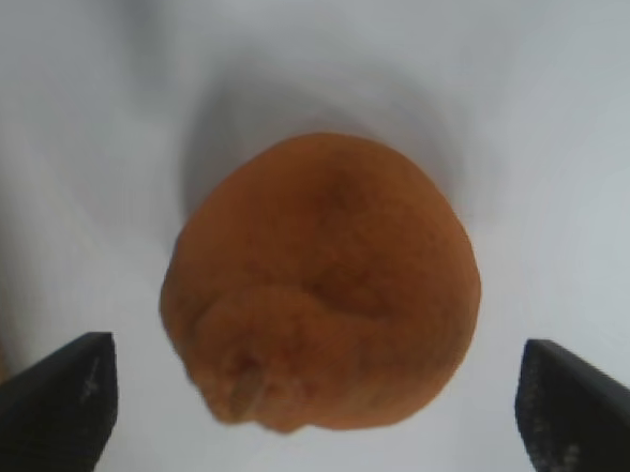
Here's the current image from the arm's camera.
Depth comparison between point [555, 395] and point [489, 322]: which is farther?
point [489, 322]

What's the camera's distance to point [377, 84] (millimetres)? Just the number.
154

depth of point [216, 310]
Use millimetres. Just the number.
116

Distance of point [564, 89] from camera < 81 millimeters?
No.

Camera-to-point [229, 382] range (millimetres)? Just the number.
110

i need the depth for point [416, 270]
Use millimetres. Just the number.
125

